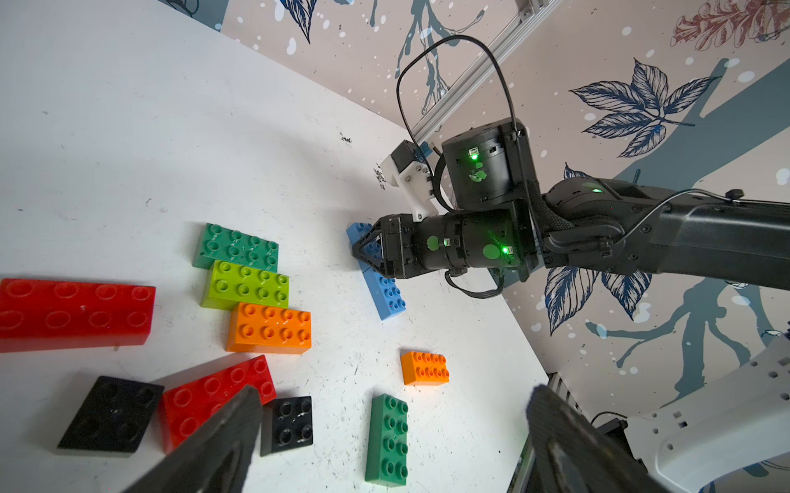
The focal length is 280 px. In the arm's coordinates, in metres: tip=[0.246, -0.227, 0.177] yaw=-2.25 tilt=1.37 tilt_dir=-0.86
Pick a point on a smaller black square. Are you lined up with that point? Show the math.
Smaller black square: pixel (113, 416)
Spot straight below the gripper: (218, 475)
Offset right in the picture ~ -0.068 m
Offset up in the picture ~ 0.013 m
Picture right, in the arm's axes = (cos(yaw), sin(yaw)) = (cos(-2.25), sin(-2.25)) = (-0.628, -0.778)
Picture up, in the arm's axes = (-sin(yaw), cos(yaw)) = (0.778, -0.628)
Move = offset right * picture right + offset up * picture up = -0.068 * (-0.628, -0.778) + 0.013 * (0.778, -0.628) = (0.053, 0.045) m
Target = tip + move = (0.246, -0.227) + (0.053, 0.045) = (0.299, -0.182) m
Length of the move = sqrt(0.053**2 + 0.045**2) = 0.070 m
Lined up (within 0.02 m)? 0.070 >= 0.02, so no
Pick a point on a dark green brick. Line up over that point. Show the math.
Dark green brick: pixel (388, 449)
Spot straight below the gripper: (218, 475)
Offset right in the picture ~ 0.124 m
Offset up in the picture ~ 0.028 m
Picture right, in the arm's axes = (cos(yaw), sin(yaw)) = (cos(-2.25), sin(-2.25)) = (-0.628, -0.778)
Picture up, in the arm's axes = (-sin(yaw), cos(yaw)) = (0.778, -0.628)
Move = offset right * picture right + offset up * picture up = 0.124 * (-0.628, -0.778) + 0.028 * (0.778, -0.628) = (-0.056, -0.114) m
Target = tip + move = (0.246, -0.227) + (-0.056, -0.114) = (0.190, -0.341) m
Length of the move = sqrt((-0.056)**2 + (-0.114)**2) = 0.127 m
Already lined up (within 0.02 m)? 0.127 >= 0.02, so no
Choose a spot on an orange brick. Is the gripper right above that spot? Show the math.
Orange brick: pixel (267, 329)
Spot straight below the gripper: (218, 475)
Offset right in the picture ~ -0.008 m (measured in the arm's xy plane; from this camera angle, the point appears right of the landing spot)
Offset up in the picture ~ 0.083 m
Picture right, in the arm's axes = (cos(yaw), sin(yaw)) = (cos(-2.25), sin(-2.25)) = (-0.628, -0.778)
Picture up, in the arm's axes = (-sin(yaw), cos(yaw)) = (0.778, -0.628)
Move = offset right * picture right + offset up * picture up = -0.008 * (-0.628, -0.778) + 0.083 * (0.778, -0.628) = (0.070, -0.046) m
Target = tip + move = (0.246, -0.227) + (0.070, -0.046) = (0.316, -0.273) m
Length of the move = sqrt(0.070**2 + (-0.046)**2) = 0.084 m
Lined up (within 0.02 m)? 0.084 >= 0.02, so no
